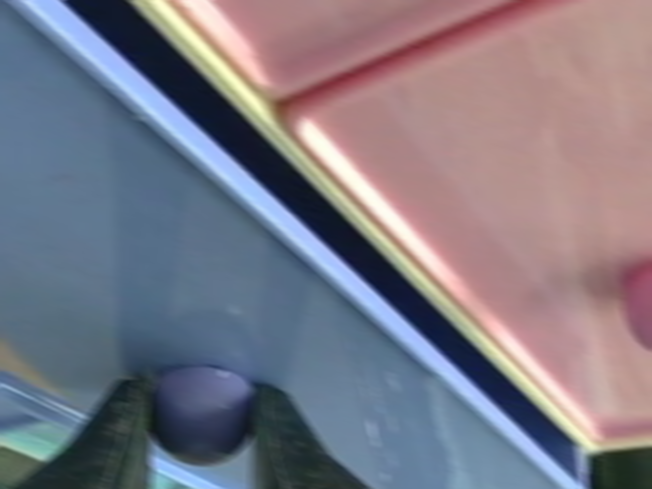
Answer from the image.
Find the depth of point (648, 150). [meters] Roughly 0.122 m.
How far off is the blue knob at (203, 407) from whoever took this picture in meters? Somewhere near 0.132 m.
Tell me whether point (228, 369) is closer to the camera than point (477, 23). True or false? False
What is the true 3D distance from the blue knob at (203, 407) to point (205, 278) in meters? About 0.026 m.
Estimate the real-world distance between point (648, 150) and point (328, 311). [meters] 0.050 m or so.
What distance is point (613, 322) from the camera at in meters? Maybe 0.166 m.
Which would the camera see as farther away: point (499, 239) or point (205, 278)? Looks like point (499, 239).
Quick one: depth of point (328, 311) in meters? Roughly 0.124 m.
